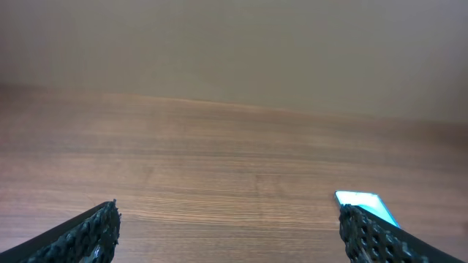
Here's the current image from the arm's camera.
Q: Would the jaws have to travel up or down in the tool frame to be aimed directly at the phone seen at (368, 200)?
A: down
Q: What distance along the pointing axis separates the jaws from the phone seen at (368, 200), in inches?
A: 8in
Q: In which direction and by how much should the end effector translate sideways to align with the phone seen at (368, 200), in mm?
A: right: 204mm
